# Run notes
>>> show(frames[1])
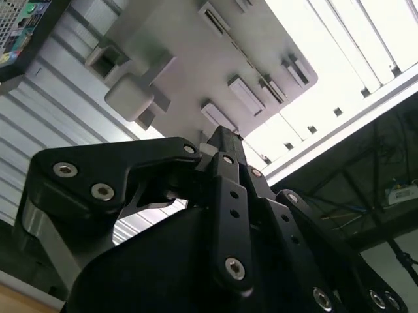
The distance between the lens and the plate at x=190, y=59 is 12.4 inches.
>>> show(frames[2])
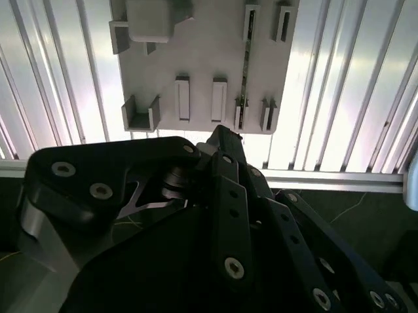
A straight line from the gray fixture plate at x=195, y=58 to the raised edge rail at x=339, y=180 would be 11.4 inches long.
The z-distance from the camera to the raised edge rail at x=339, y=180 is 16.2 inches.
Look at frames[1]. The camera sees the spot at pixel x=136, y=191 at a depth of 4.0 inches.
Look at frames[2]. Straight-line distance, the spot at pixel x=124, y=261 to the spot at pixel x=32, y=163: 1.5 inches.
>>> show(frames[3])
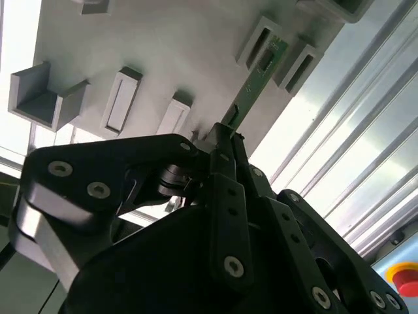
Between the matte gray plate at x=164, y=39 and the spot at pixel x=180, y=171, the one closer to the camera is the spot at pixel x=180, y=171.
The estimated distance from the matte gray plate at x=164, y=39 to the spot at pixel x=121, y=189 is 6.1 inches.
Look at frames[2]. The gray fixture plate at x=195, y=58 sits 12.3 inches from the camera.
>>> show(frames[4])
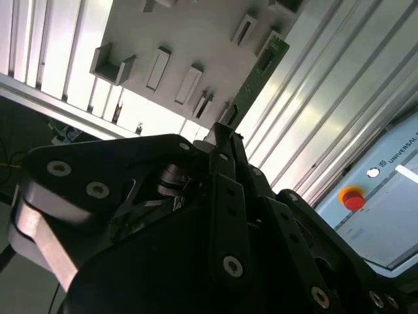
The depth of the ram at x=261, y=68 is 6.4 inches.
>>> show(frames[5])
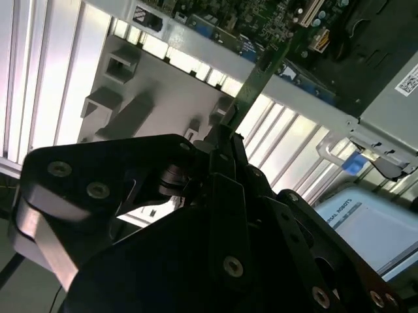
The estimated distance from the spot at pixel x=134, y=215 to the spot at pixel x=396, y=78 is 18.1 inches.
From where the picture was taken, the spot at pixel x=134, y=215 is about 19.9 inches away.
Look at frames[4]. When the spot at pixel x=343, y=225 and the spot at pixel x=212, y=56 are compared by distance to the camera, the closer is the spot at pixel x=212, y=56.
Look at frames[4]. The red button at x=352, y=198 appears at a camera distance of 15.1 inches.
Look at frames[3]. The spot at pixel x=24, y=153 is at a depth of 10.8 inches.
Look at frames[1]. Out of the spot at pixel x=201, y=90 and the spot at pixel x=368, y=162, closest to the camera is the spot at pixel x=201, y=90.
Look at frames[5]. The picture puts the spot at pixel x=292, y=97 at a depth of 7.6 inches.
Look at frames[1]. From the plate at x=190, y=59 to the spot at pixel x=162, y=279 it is 11.5 inches.
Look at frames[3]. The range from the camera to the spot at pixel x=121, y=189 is 3.1 inches.
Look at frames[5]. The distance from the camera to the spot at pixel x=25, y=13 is 13.0 inches.
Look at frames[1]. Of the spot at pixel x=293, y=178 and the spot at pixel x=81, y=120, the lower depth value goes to the spot at pixel x=81, y=120.
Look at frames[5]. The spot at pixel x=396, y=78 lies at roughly 7.3 inches from the camera.
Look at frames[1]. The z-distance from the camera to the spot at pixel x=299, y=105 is 13.7 inches.
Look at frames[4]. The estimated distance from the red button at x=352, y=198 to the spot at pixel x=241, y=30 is 11.3 inches.
